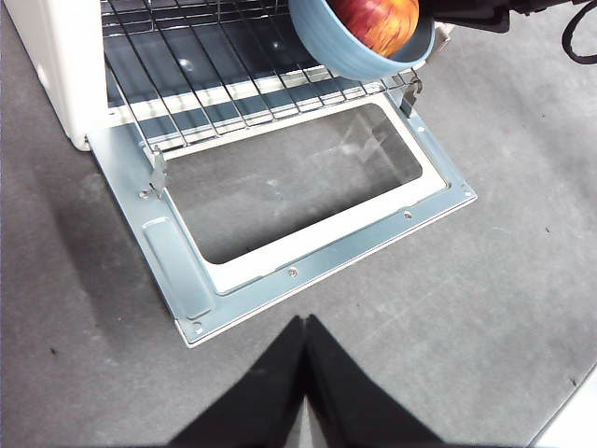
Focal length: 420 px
**Question:** If the robot exchanged the positions of the oven near [259, 170] and the apple near [384, 23], would the apple near [384, 23] appear on the left or right of the oven near [259, 170]?
**Answer:** Left

**Question:** In pixel coordinates with the origin at the top-left and y increasing downward, which has the larger y value: the oven near [259, 170] or the apple near [384, 23]?
**Answer:** The oven

**Question:** If a robot mixed up left and right and fetched what it thought was the left one of the apple near [384, 23] and the oven near [259, 170] in this image, which would it bring, the oven near [259, 170] or the apple near [384, 23]?
**Answer:** The apple

